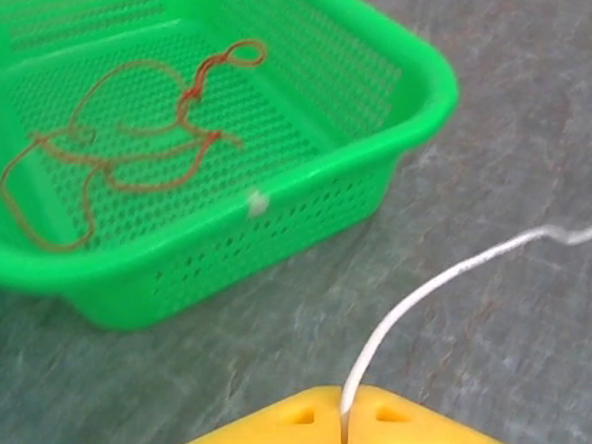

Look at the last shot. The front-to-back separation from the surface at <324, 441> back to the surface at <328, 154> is 18.6 cm.
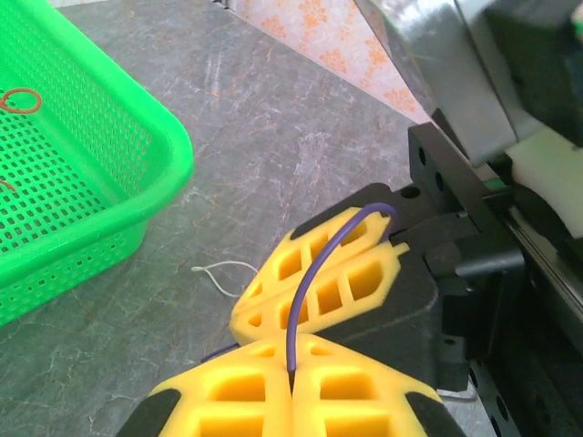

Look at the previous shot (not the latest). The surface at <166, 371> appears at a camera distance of 29.4 cm.
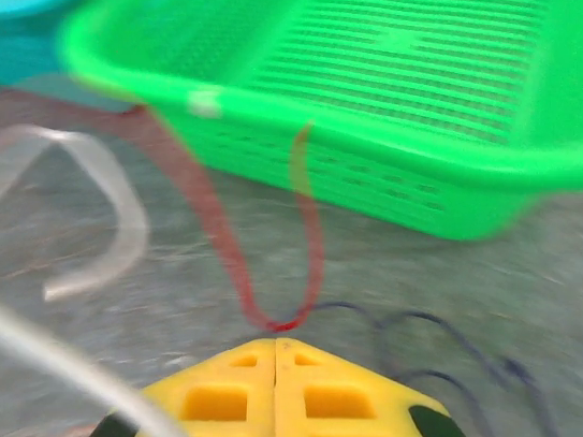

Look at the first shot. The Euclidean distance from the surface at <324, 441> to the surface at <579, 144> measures 41.1 cm.
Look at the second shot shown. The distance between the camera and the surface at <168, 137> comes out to 23.9 cm.
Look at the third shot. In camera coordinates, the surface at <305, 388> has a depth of 7.2 cm.
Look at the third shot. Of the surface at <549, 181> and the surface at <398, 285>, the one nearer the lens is the surface at <549, 181>.
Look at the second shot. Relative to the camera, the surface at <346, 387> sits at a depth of 7.3 cm.
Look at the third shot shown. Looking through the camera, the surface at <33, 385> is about 20.0 cm away.
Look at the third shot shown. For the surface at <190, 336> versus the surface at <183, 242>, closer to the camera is the surface at <190, 336>.
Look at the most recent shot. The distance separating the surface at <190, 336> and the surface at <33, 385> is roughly 7.9 cm.
